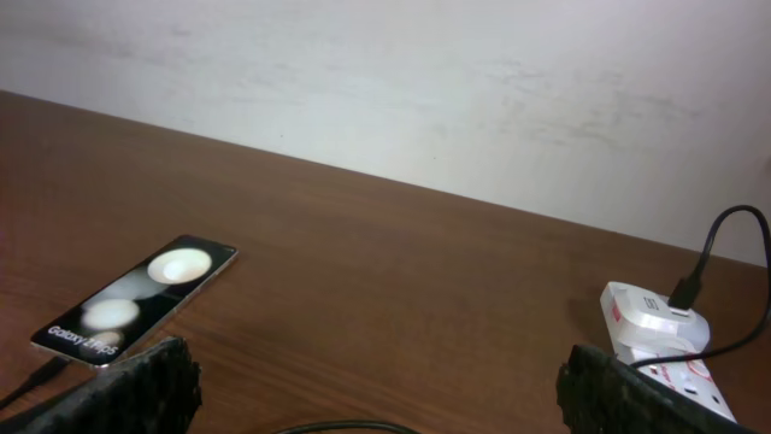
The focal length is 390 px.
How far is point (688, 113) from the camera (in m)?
0.50
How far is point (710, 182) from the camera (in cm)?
52.3
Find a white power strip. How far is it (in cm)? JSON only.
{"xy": [654, 330], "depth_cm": 31.3}
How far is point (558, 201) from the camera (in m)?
0.59
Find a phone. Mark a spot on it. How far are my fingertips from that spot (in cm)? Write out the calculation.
Where the fingertips would meet: at (381, 359), depth ~ 9.5 cm
Phone: at (92, 335), depth ~ 29.4 cm
Forward = object depth - fingertip depth = 29.4 - 9.5 = 19.9 cm
Right of the fingertips ~ -22.0 cm
Down from the fingertips ~ 5.6 cm
Total distance = sqrt(forward**2 + right**2 + down**2) = sqrt(19.9**2 + (-22.0)**2 + 5.6**2) = 30.2 cm
